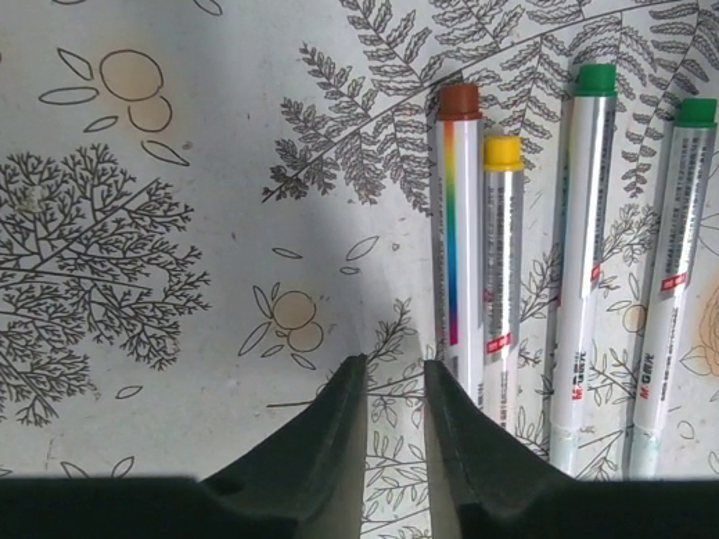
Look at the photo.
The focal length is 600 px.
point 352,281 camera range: 14.6 cm
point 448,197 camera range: 14.0 cm
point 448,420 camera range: 9.9 cm
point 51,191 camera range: 12.2 cm
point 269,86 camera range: 12.8 cm
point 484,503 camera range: 6.0 cm
